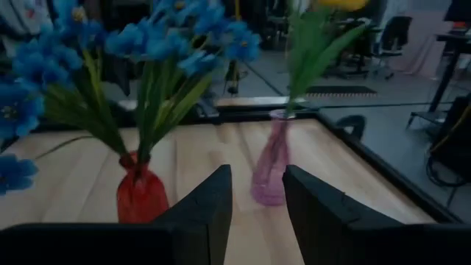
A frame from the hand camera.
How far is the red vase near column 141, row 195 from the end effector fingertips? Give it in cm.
About 22.0 cm
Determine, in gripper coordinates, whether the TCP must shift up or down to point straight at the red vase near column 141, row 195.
Down
